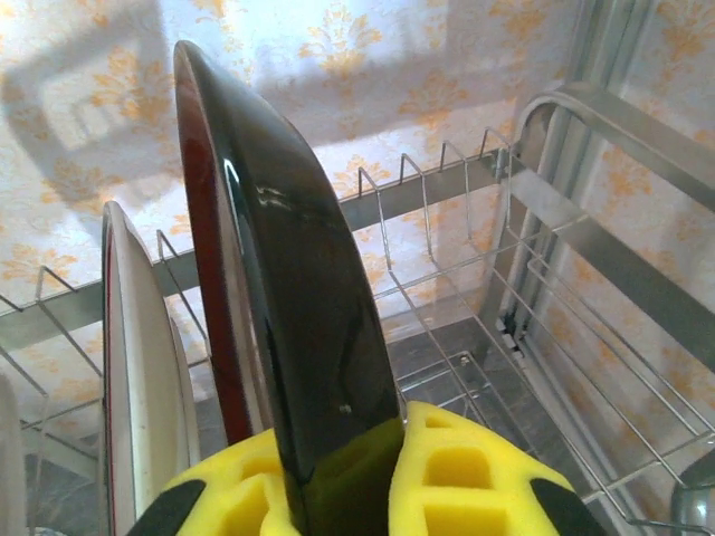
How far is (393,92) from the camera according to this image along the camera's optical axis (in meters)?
0.345

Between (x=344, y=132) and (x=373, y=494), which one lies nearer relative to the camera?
(x=373, y=494)

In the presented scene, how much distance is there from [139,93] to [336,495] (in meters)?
0.312

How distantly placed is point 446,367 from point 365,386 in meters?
0.495

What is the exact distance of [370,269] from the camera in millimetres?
495

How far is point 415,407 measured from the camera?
0.289ft

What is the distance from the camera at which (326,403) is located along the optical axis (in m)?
0.063

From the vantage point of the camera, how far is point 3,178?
1.011 ft

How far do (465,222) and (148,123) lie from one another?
1.057ft

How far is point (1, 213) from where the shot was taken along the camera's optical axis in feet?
1.069

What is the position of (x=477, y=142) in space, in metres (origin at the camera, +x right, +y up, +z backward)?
(0.107, 0.113, -0.404)

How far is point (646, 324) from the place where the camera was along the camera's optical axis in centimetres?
41.4

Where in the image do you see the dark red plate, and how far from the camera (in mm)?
(279, 268), 62 mm

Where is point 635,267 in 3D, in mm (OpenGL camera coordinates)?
(141, -2, -224)

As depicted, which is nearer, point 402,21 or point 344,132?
point 402,21

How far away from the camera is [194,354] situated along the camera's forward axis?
1.680ft

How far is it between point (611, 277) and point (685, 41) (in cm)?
19.2

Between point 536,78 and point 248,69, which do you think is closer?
point 248,69
